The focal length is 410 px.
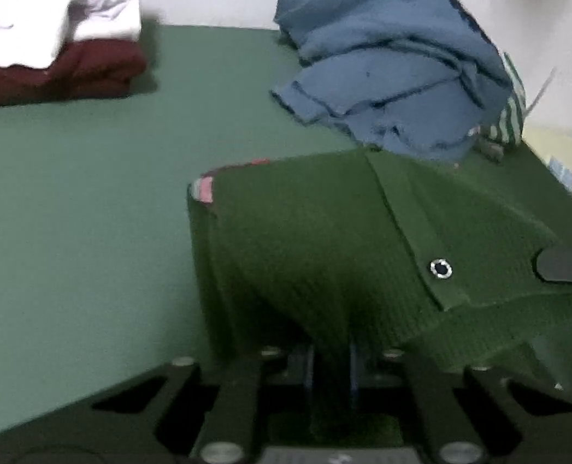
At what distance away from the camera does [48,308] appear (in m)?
0.200

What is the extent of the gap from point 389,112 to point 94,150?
0.289m

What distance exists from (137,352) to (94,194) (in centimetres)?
12.4

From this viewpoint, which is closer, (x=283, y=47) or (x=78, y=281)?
(x=78, y=281)

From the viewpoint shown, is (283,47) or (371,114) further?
(283,47)

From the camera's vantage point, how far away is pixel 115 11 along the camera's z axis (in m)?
0.318

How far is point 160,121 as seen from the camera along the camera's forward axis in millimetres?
337

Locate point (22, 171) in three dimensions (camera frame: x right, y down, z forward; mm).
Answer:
(-202, -46, 261)

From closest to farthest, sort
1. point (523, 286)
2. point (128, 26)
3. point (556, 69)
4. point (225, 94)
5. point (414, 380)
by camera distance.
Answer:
1. point (414, 380)
2. point (523, 286)
3. point (128, 26)
4. point (225, 94)
5. point (556, 69)

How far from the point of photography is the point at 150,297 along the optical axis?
223 millimetres

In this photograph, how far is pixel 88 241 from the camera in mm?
238

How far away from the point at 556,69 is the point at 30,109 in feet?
3.316

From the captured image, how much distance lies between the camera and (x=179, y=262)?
0.244m

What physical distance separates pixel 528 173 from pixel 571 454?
0.478 m

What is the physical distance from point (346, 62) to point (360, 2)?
4.04 inches

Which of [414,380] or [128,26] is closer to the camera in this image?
[414,380]

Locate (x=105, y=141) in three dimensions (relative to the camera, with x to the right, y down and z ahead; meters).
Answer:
(-0.148, -0.072, 0.303)

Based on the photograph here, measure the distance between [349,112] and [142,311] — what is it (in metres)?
0.281

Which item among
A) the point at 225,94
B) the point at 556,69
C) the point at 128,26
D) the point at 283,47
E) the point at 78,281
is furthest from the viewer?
the point at 556,69

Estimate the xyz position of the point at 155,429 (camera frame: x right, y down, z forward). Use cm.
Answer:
(-2.5, 3.6, 6.6)

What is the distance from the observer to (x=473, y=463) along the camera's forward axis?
5.2cm

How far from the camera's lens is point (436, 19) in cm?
40.6

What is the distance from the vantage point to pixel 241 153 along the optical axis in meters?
0.330
